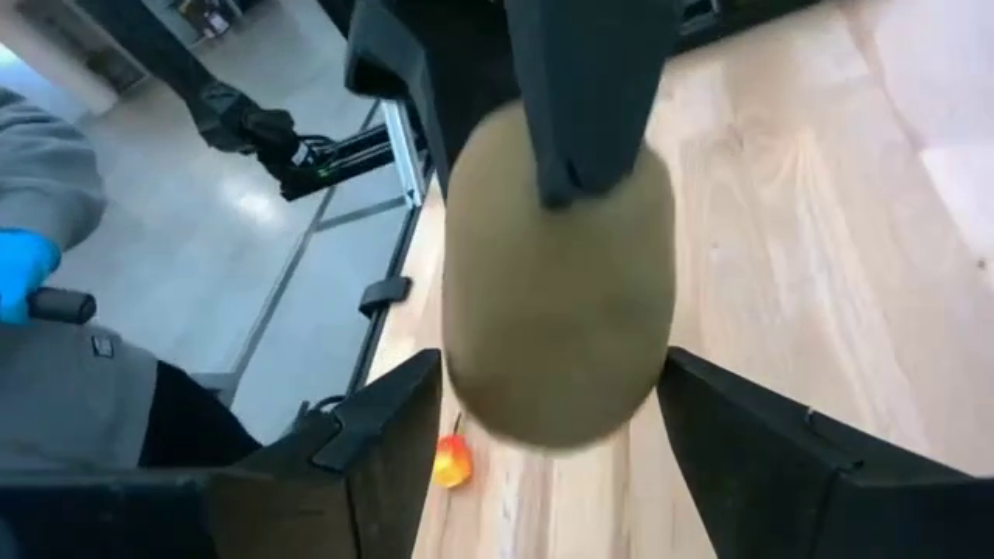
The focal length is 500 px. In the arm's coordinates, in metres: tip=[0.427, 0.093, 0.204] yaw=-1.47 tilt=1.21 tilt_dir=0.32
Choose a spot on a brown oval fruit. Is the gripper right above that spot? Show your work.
Brown oval fruit: pixel (556, 281)
Going straight down, the gripper lands at: (548, 367)
Error right in the picture ≈ 0.015 m
Error up in the picture ≈ -0.004 m
Picture right, in the arm's axes = (cos(yaw), sin(yaw)) = (cos(-1.47), sin(-1.47)) = (0.101, -0.995)
Picture up, in the arm's axes = (-sin(yaw), cos(yaw)) = (0.995, 0.101)
Move = error right × picture right + error up × picture up = 0.015 × (0.101, -0.995) + (-0.004) × (0.995, 0.101) = (-0.002, -0.015) m
Target = tip + move = (0.427, 0.093) + (-0.002, -0.015) = (0.425, 0.078) m
Distance to move = √((-0.002)² + (-0.015)²) = 0.015 m
Lined up (within 0.02 m)? 0.015 < 0.02, so yes
